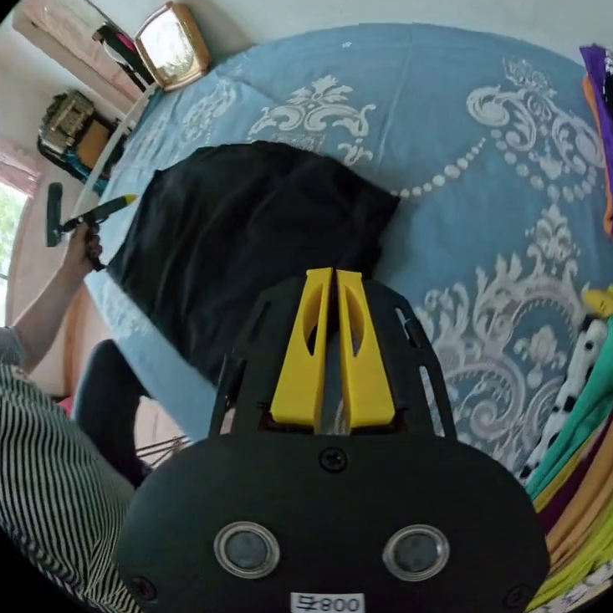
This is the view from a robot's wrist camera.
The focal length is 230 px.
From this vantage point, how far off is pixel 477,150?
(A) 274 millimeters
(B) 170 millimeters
(A)
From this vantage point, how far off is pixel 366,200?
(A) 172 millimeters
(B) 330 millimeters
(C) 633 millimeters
(B)
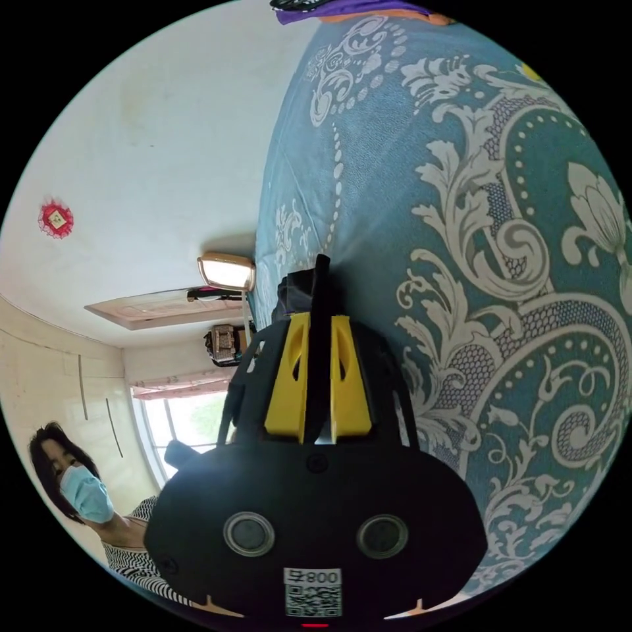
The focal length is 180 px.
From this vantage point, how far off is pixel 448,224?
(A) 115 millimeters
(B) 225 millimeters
(A)
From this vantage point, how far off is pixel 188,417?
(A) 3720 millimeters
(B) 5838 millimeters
(A)
